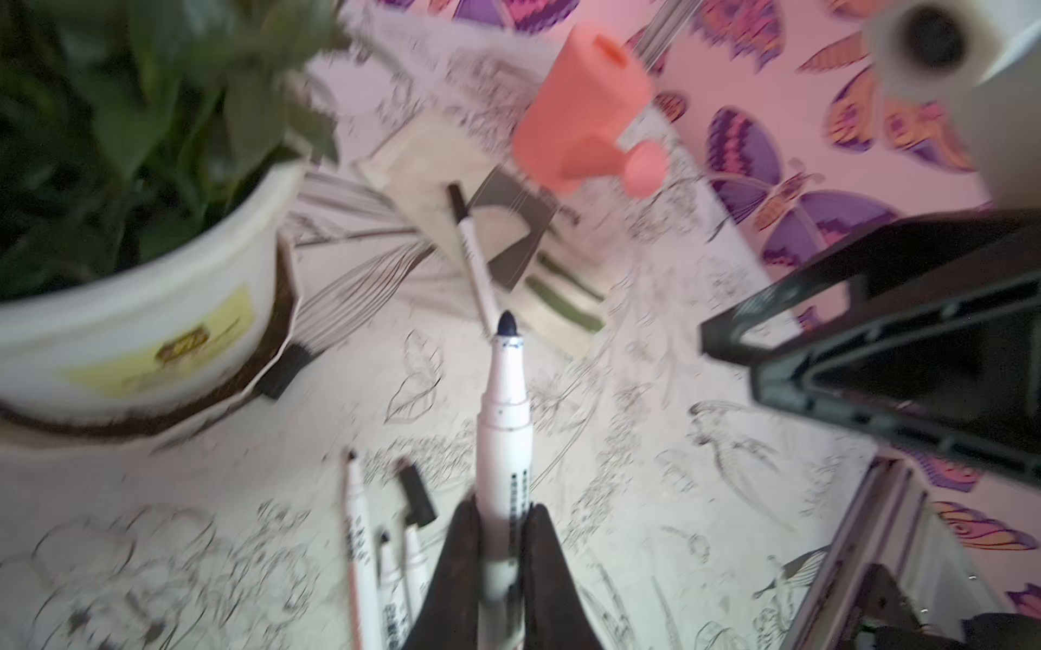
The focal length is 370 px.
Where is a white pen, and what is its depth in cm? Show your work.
Position in the image: (504, 421)
Opposite edges: (476, 479), (529, 481)
Apparent span = sqrt((529 - 476)^2 + (481 - 479)^2) = 53 px
Actual span ≈ 1.2 cm
Depth = focal length * actual span / apparent span = 370 * 1.2 / 53 = 8.4 cm
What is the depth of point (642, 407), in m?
0.35
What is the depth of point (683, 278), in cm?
46.5
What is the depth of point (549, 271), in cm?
35.1
